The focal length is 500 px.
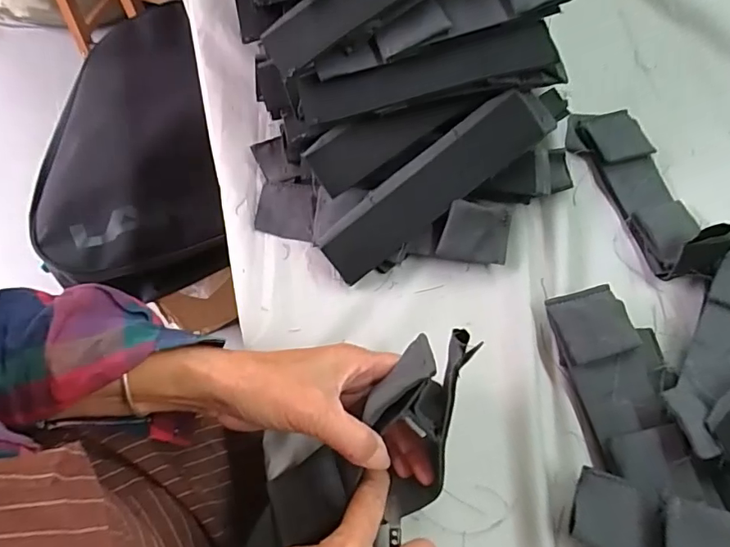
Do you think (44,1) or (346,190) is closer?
(346,190)

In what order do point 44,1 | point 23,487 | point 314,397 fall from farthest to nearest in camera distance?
point 44,1
point 314,397
point 23,487

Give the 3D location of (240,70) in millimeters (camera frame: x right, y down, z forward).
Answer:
(-120, -195, 484)

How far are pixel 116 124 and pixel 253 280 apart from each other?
2.117ft

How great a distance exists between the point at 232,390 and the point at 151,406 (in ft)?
0.194

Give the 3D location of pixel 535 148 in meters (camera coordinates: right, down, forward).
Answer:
(0.139, -0.102, 0.410)

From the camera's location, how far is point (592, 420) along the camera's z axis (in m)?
0.342

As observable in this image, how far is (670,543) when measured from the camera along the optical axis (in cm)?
28.3

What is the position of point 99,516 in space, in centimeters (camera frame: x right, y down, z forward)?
(-10.9, 10.0, 20.6)

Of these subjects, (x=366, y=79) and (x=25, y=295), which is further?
(x=366, y=79)

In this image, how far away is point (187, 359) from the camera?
29.0 centimetres

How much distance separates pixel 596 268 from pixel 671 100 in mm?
217

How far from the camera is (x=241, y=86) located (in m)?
0.478

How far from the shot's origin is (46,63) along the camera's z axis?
1.630 meters

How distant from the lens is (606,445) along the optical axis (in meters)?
0.328

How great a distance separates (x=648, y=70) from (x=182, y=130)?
0.685m

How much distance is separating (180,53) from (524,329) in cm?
76.7

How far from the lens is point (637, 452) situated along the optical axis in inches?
12.53

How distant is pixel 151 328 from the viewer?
1.006 feet

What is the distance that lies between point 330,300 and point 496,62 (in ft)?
0.704

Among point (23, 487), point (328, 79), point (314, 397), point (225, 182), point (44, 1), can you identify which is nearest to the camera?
point (23, 487)

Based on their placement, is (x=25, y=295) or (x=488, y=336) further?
(x=488, y=336)

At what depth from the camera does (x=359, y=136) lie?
1.258 feet
